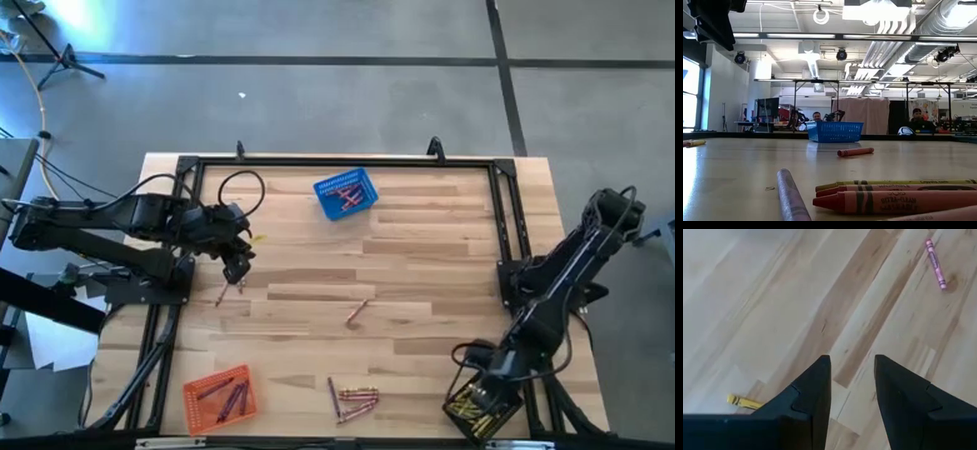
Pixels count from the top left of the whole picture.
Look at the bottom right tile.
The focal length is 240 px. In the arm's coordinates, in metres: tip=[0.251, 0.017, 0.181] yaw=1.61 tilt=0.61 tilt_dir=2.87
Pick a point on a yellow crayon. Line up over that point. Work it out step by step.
Yellow crayon: pixel (744, 403)
Spot straight below the gripper: (810, 376)
Offset right in the picture ≈ -0.075 m
Offset up in the picture ≈ -0.030 m
Picture right, in the arm's axes = (cos(yaw), sin(yaw)) = (cos(1.61), sin(1.61)) = (-0.039, 0.999)
Picture up, in the arm's axes = (-sin(yaw), cos(yaw)) = (-0.999, -0.039)
Move = offset right × picture right + offset up × picture up = -0.075 × (-0.039, 0.999) + (-0.030) × (-0.999, -0.039) = (0.033, -0.074) m
New position = tip + move = (0.251, 0.017) + (0.033, -0.074) = (0.284, -0.057) m
Distance to move = √(0.033² + (-0.074)²) = 0.081 m
Lined up before the move (within 0.02 m)? 0.081 ≥ 0.02, so no
